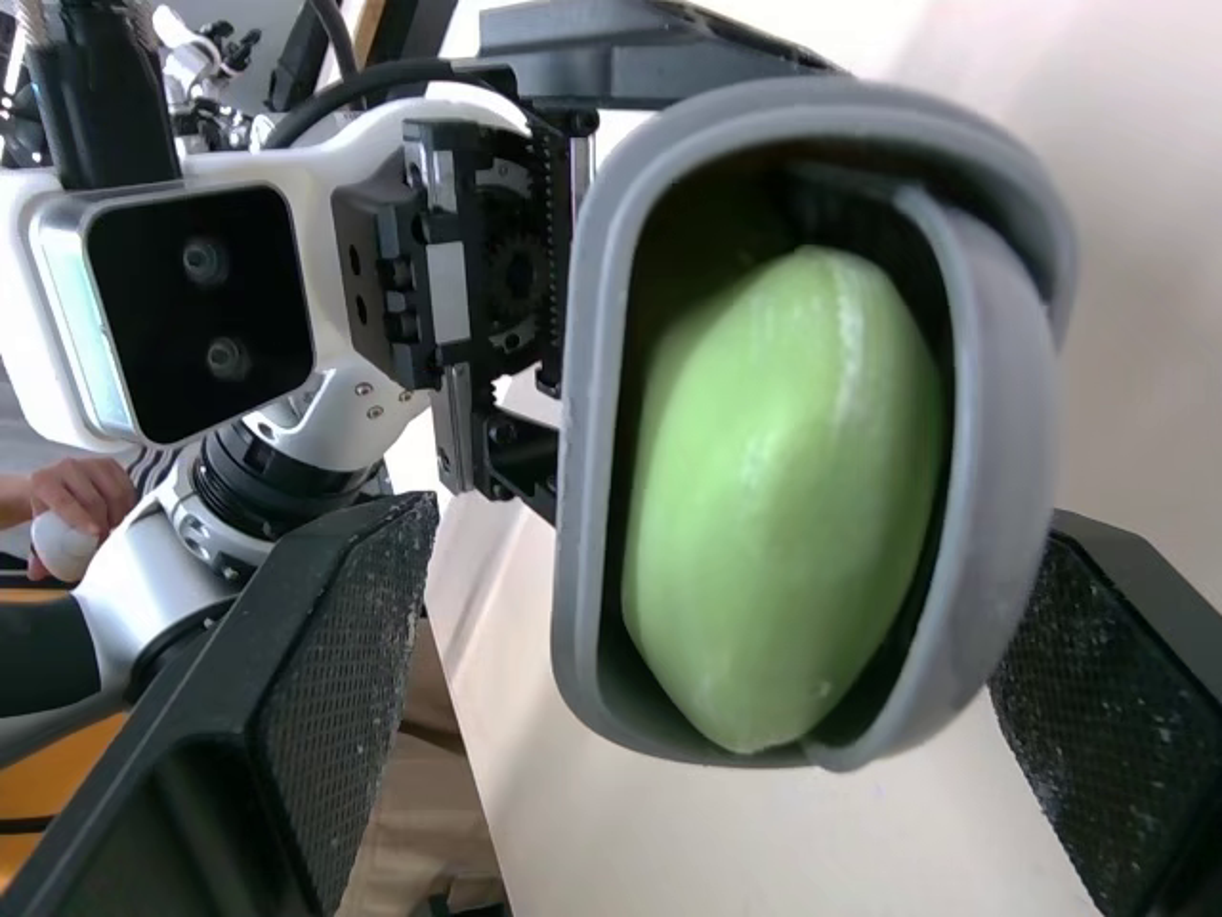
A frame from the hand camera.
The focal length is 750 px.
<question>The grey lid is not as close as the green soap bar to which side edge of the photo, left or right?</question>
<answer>left</answer>
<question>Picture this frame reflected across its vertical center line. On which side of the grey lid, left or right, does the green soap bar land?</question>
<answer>right</answer>
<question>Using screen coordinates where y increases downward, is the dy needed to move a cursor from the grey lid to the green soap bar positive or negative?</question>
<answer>positive</answer>
